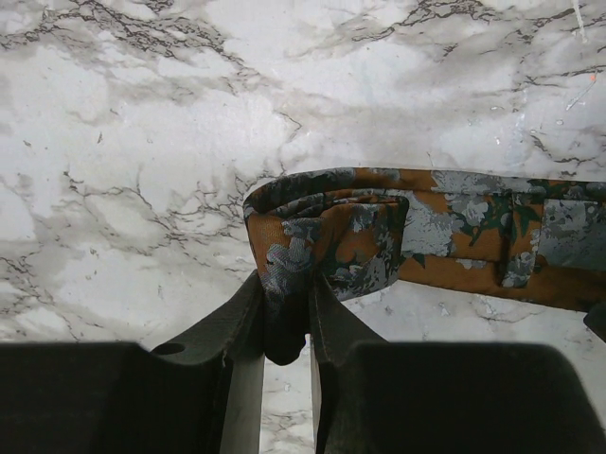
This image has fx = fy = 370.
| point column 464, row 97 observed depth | 18.5 cm |
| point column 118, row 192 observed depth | 23.5 cm |
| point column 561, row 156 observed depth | 18.2 cm |
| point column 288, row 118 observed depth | 20.4 cm |
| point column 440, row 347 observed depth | 3.4 cm |
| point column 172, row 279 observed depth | 24.0 cm |
